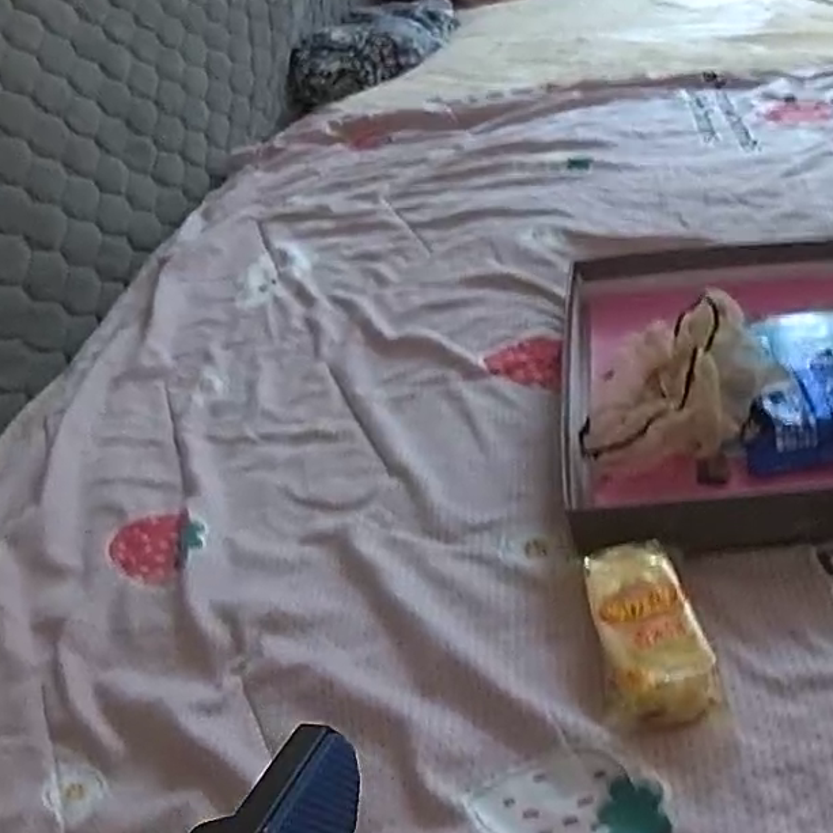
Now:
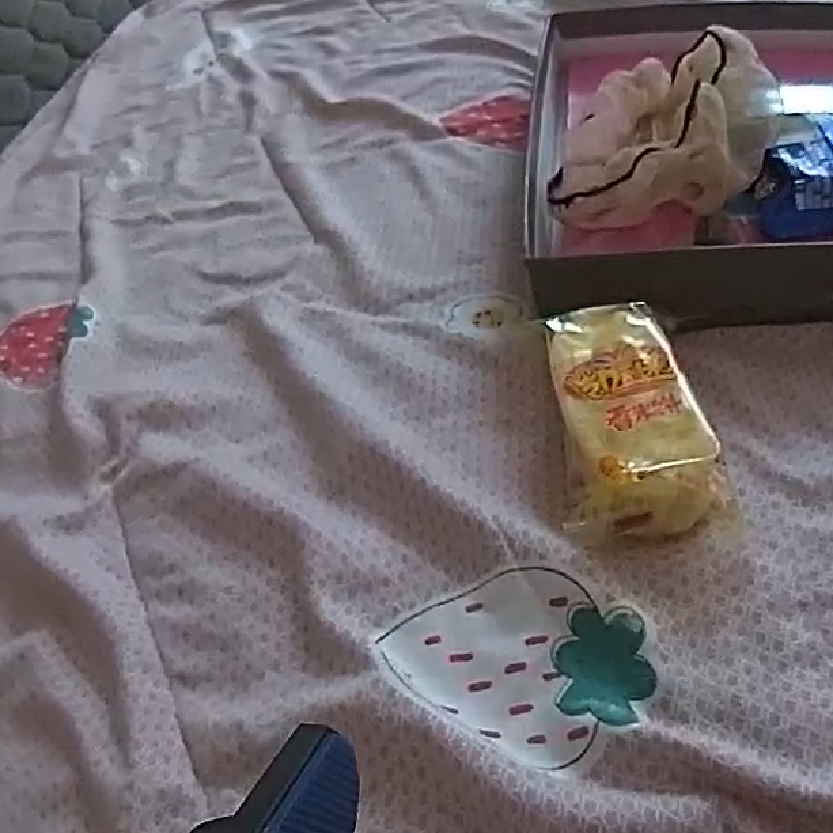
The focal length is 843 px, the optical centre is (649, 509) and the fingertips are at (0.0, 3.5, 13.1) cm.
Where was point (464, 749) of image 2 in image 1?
out of view
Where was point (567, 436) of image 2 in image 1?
[603, 652]
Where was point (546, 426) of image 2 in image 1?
[586, 640]
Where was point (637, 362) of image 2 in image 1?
[653, 594]
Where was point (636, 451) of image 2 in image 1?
[654, 665]
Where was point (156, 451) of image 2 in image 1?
[278, 653]
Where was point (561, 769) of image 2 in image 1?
out of view
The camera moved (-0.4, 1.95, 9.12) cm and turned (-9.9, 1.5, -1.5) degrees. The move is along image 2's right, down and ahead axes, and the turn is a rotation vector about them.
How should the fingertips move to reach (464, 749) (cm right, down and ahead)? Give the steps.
In image 1: out of view, so can't triangulate
Depth ≈ 19.3 cm
Right of the camera ≈ -4.4 cm
Down from the camera ≈ 5.8 cm
Offset = (right, down, depth) - fingertips = (-4.4, 5.8, 19.3) - (0.0, 3.5, 13.1) = (-4.4, 2.3, 6.2) cm
Would closing now pinch that exact spot? no
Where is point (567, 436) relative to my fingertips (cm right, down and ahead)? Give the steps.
In image 1: (603, 652)
Lens distortion: small
With the camera's turn undone = (603, 652) rotated by (9.9, -1.5, 1.5) degrees = (580, 504)
Disparity in y = 504 - 436 = 68 px
Pixels from centre = 504 - 509 = -5 px
Depth = (focal length × move down - pixels from centre × move ahead) / disparity = (843 × 1.95 - (-5) × 9.12) / 68 = (1643.85 - (-45.6)) / 68 = 1689.45 / 68 = 24.8 cm
Right of the camera = (x - centre x) × depth / focal length = (567 - 649) × 24.8 / 843 = -2.4 cm
Down from the camera = (y - centre y) × depth / focal length = (436 - 509) × 24.8 / 843 = -2.1 cm
Offset = (right, down, depth) - fingertips = (-2.4, -2.1, 24.8) - (0.0, 3.5, 13.1) = (-2.4, -5.6, 11.7) cm
Would closing now pinch that exact spot? no
